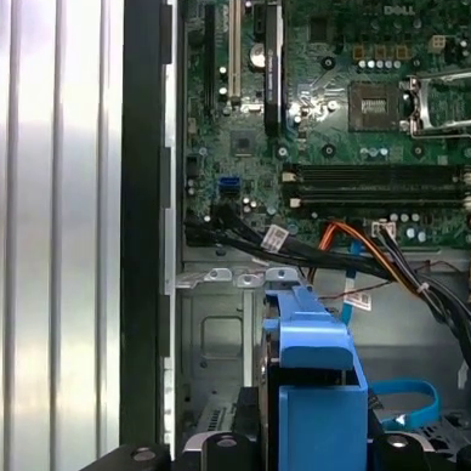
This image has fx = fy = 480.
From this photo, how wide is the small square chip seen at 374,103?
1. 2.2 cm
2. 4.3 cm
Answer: 2
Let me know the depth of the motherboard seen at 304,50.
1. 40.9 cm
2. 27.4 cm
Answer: 1
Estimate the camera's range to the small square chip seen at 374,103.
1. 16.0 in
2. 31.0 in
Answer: 1
